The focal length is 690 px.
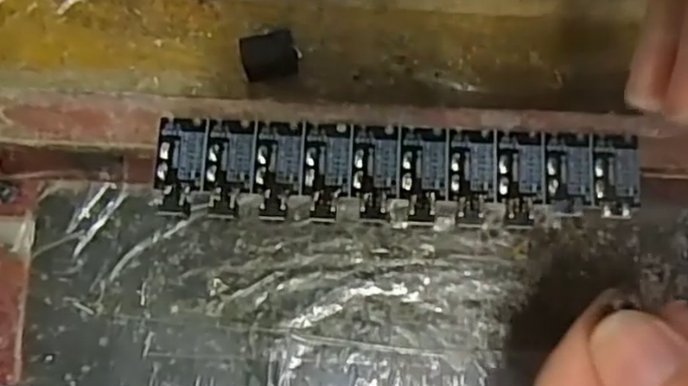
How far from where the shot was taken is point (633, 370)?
13.1cm

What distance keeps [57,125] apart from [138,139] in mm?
19

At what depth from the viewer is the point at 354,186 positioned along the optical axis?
15.3cm

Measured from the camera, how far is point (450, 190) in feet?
0.497

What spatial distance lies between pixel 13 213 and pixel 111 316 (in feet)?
0.139

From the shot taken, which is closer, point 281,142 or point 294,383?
point 281,142

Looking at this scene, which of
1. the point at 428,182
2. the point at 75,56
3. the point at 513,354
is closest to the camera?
the point at 428,182

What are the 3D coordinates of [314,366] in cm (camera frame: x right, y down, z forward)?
(-0.8, 4.8, 18.8)

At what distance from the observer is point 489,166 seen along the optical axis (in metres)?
0.153

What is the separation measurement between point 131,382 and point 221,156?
7.5 centimetres

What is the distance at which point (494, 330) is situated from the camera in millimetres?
188

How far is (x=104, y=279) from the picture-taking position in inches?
7.68

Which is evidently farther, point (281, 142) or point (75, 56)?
point (75, 56)

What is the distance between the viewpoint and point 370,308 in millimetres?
191

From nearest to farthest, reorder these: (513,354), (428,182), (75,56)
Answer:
(428,182)
(513,354)
(75,56)

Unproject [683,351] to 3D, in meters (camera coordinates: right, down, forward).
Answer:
(0.067, 0.031, 0.131)

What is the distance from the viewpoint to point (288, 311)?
0.628ft

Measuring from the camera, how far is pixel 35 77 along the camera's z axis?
0.210 meters

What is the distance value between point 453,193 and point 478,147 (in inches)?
0.48

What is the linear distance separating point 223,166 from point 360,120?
1.28 inches

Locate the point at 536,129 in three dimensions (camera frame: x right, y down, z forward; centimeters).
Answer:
(4.4, -1.4, 15.5)

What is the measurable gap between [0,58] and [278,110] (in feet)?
0.344

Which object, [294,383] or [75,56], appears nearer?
[294,383]
